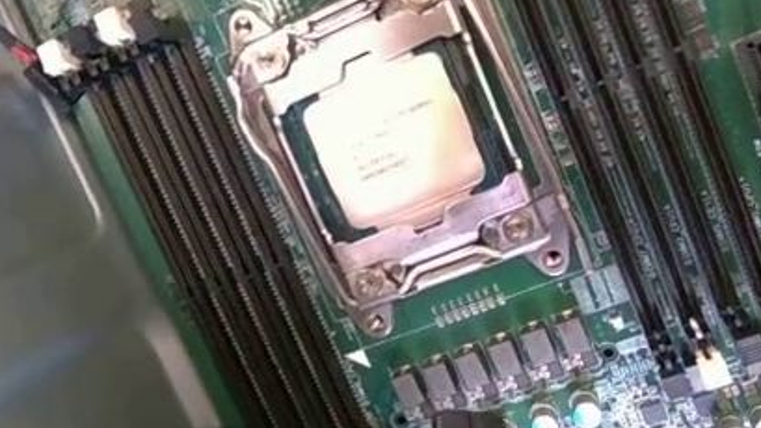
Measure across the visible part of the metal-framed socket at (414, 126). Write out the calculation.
Actual size ≈ 7.6 cm
Endpoints: (276, 182), (523, 84)
Size in the image = √((523 - 276)² + (182 - 84)²) = 266 px
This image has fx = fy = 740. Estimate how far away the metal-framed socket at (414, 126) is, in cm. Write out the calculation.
Depth = focal length × actual size / size in the image = 740 × 7.6 / 266 = 21.1 cm
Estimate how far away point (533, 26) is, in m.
0.191
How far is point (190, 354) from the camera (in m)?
0.237
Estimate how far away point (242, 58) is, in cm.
20.7
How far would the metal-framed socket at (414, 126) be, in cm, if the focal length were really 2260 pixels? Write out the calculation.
Depth = focal length × actual size / size in the image = 2260 × 7.6 / 266 = 64.6 cm
